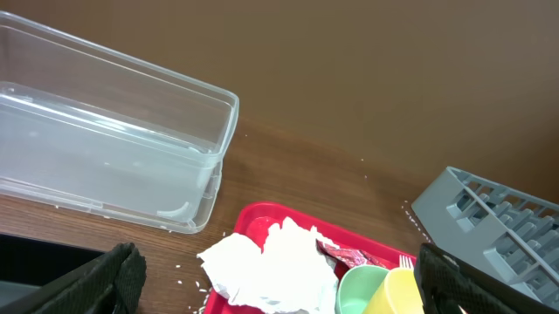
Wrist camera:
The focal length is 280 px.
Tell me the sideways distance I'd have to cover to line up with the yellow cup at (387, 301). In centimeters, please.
Approximately 8.9 centimeters right.
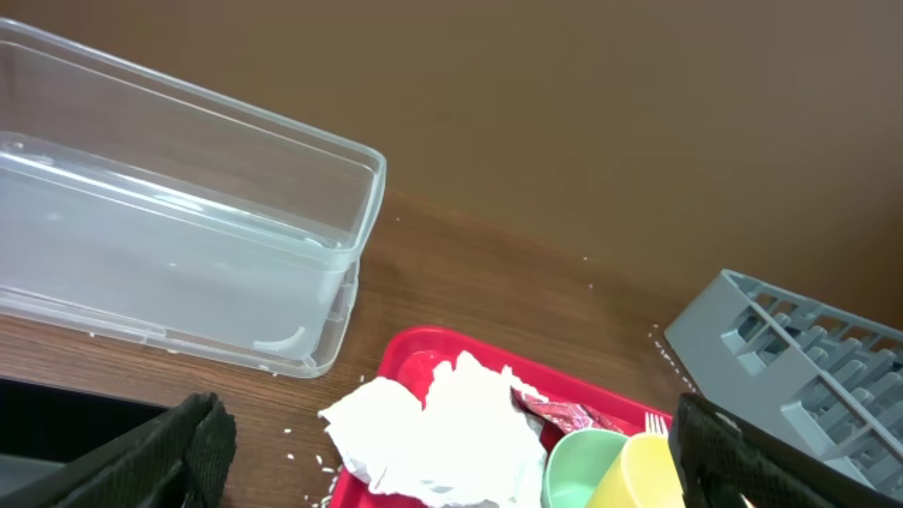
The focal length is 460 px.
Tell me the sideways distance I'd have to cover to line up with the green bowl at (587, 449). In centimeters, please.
Approximately 8.9 centimeters right.
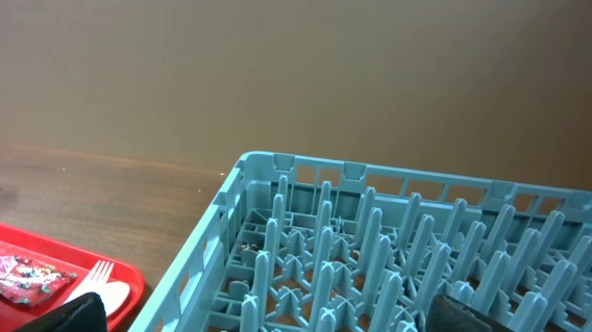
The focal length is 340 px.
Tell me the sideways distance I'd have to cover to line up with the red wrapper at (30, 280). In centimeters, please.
Approximately 24.1 centimeters left.
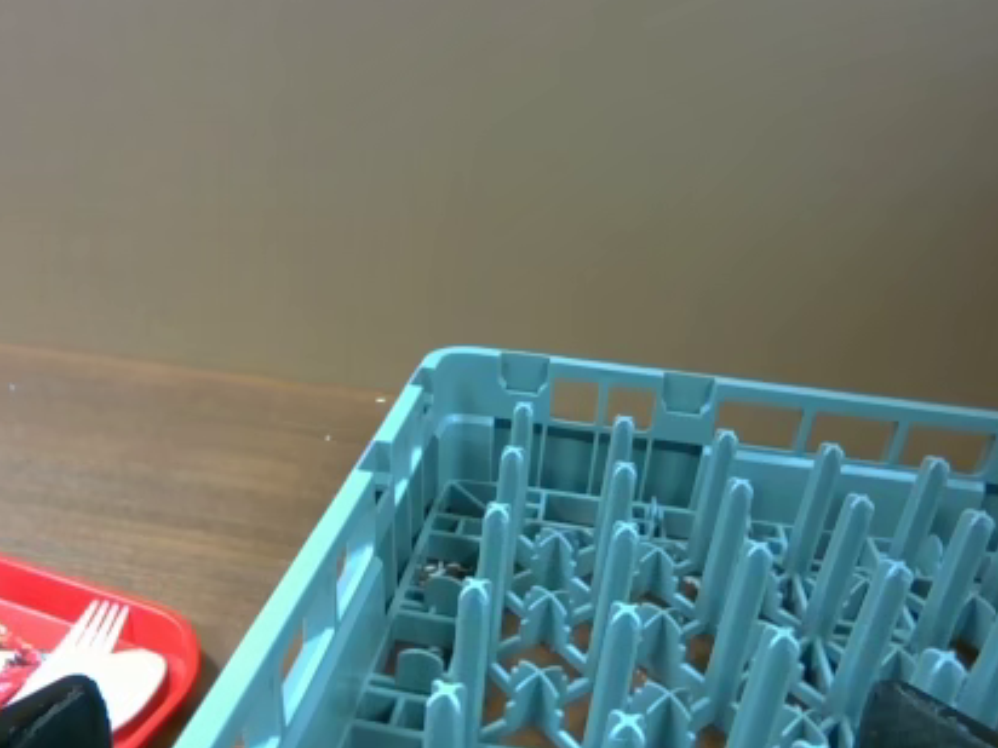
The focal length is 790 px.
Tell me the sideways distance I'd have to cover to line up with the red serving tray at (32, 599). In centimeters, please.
Approximately 21.9 centimeters left.
